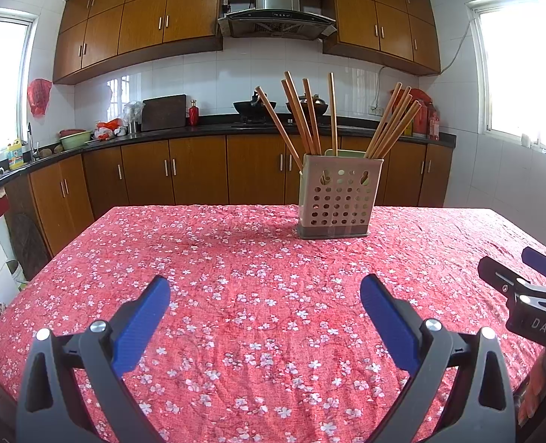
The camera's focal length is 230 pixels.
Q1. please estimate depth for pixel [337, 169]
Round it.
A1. It's roughly 13 inches from the lens.

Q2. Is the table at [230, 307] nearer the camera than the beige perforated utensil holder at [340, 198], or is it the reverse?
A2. The table, by the look of it.

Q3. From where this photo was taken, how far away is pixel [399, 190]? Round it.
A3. 64 inches or so.

